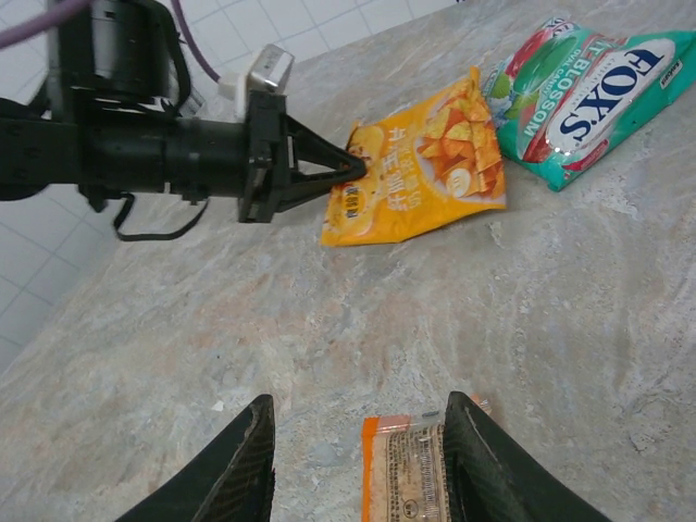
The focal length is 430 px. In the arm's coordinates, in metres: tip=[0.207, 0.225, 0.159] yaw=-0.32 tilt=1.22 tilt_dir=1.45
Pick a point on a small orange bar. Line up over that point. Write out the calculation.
Small orange bar: pixel (405, 473)
Spot straight below the gripper: below the picture
Gap right in the picture ~ -0.051 m
Gap up in the picture ~ 0.025 m
Picture right, in the arm's axes = (cos(yaw), sin(yaw)) = (cos(-0.32), sin(-0.32)) = (0.949, -0.315)
Picture up, in the arm's axes = (-sin(yaw), cos(yaw)) = (0.315, 0.949)
Move = gap right * picture right + gap up * picture up = -0.051 * (0.949, -0.315) + 0.025 * (0.315, 0.949) = (-0.041, 0.040) m
Goal = tip + move = (0.207, 0.225) + (-0.041, 0.040) = (0.166, 0.265) m
Length of the move = sqrt((-0.041)**2 + 0.040**2) = 0.057 m
Lined up already (within 0.02 m)? 0.057 >= 0.02, so no
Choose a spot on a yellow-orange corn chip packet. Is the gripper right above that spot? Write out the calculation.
Yellow-orange corn chip packet: pixel (424, 169)
Spot straight below the gripper: below the picture
Gap right in the picture ~ -0.007 m
Gap up in the picture ~ 0.231 m
Picture right, in the arm's axes = (cos(yaw), sin(yaw)) = (cos(-0.32), sin(-0.32)) = (0.949, -0.315)
Picture up, in the arm's axes = (-sin(yaw), cos(yaw)) = (0.315, 0.949)
Move = gap right * picture right + gap up * picture up = -0.007 * (0.949, -0.315) + 0.231 * (0.315, 0.949) = (0.066, 0.221) m
Goal = tip + move = (0.207, 0.225) + (0.066, 0.221) = (0.273, 0.446) m
Length of the move = sqrt(0.066**2 + 0.221**2) = 0.231 m
Lined up (within 0.02 m)? 0.231 >= 0.02, so no
